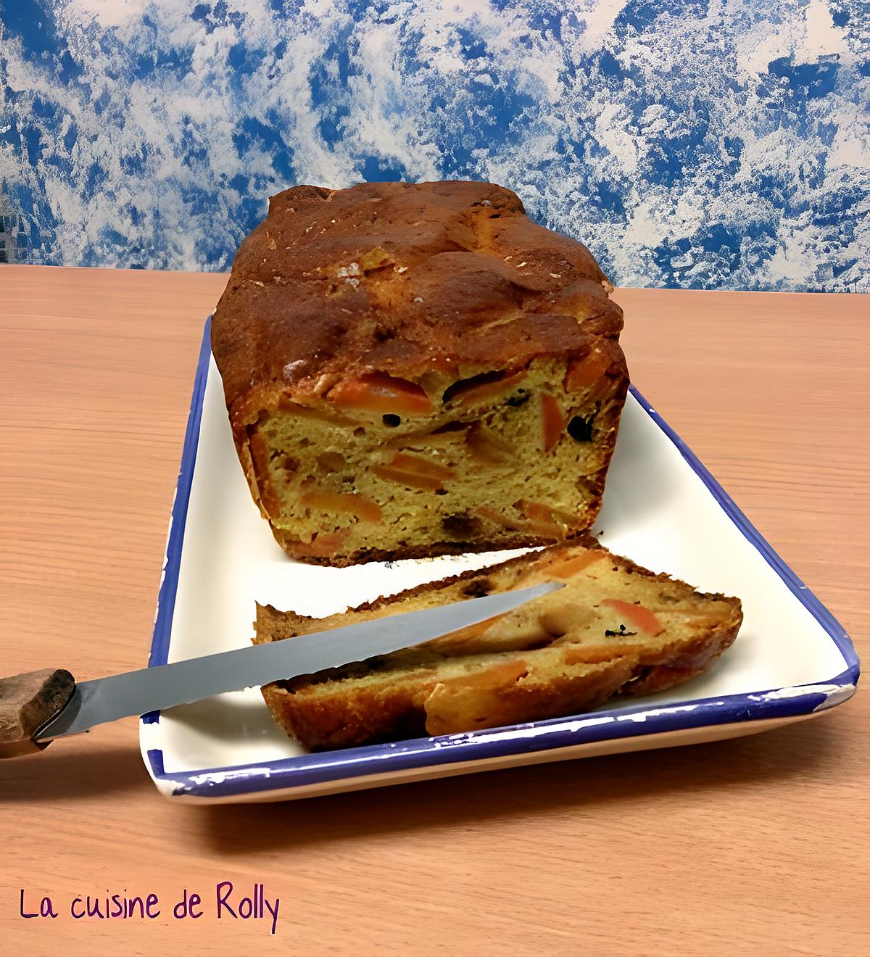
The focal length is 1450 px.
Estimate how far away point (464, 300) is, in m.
0.424
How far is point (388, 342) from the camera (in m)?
0.414
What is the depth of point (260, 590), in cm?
41.1
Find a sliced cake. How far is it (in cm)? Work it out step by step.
Position in the image: (507, 651)
Opposite edges: (266, 700), (737, 605)
Size in pixels = sqrt((737 - 266)^2 + (700 - 605)^2) = 480 px
Physical size ≈ 11.3 cm
Depth = focal length * physical size / size in pixels = 1450 * 11.3 / 480 = 34.1 cm
